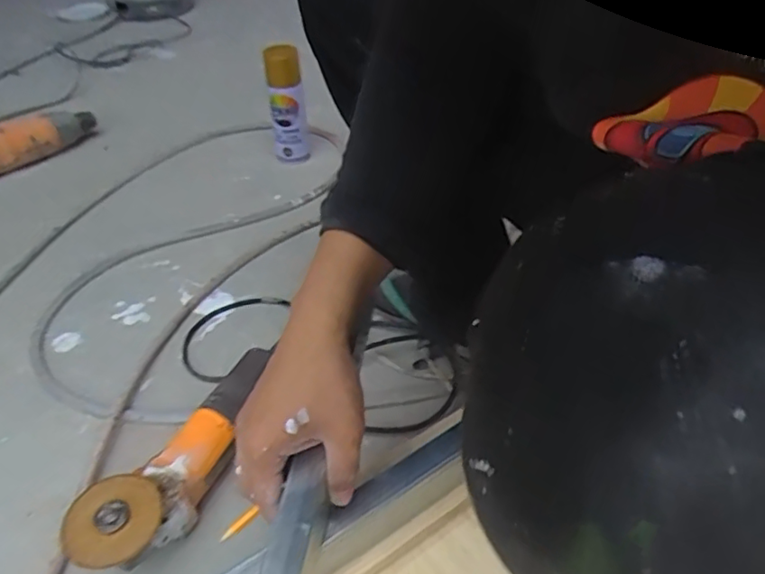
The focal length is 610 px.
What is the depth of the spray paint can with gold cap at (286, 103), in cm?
107.5
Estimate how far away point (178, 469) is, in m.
0.597
